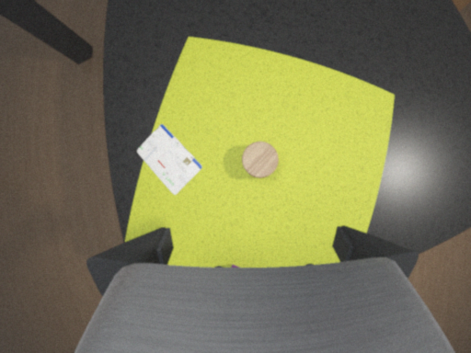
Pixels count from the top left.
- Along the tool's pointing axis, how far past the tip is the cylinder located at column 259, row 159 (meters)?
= 0.146
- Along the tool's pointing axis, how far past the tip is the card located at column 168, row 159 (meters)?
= 0.180
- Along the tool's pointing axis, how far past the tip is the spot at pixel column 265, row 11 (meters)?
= 0.265
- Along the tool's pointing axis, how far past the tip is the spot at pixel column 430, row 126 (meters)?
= 0.176
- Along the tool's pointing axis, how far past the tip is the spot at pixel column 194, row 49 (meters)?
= 0.242
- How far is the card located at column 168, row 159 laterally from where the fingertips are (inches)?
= 4.1 to the left
